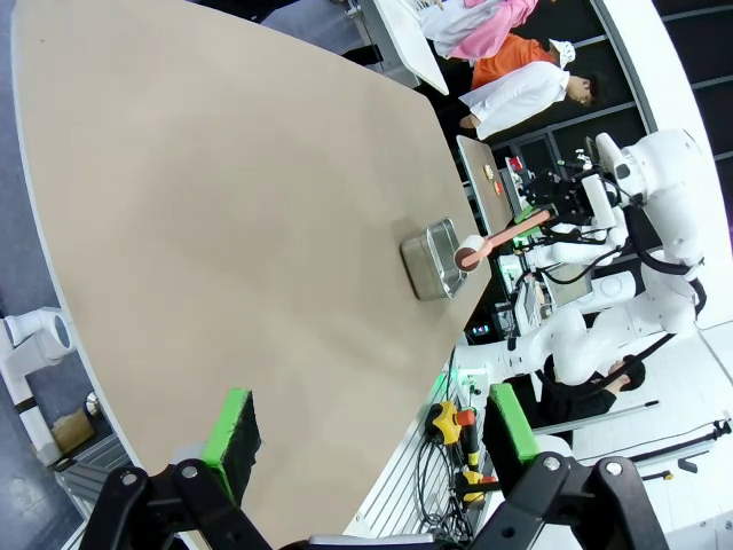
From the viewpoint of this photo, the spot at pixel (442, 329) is 77 cm away.
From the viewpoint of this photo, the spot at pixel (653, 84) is 334 cm away.
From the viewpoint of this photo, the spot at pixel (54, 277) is 21 cm away.
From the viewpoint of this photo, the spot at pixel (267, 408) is 35 cm away.
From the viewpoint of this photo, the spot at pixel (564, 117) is 418 cm away.
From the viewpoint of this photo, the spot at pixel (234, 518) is 8 cm away.
